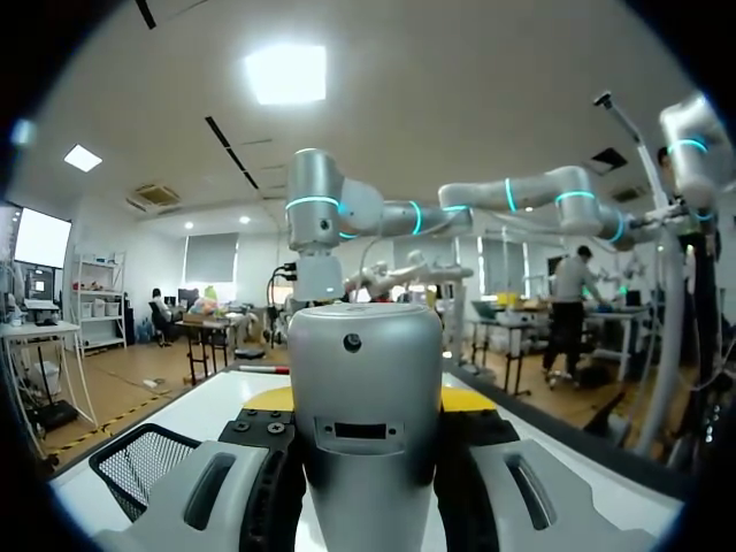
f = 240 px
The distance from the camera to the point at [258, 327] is 3.4 m.
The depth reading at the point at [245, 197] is 3.5 m.
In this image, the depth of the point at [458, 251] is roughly 5.3 m.
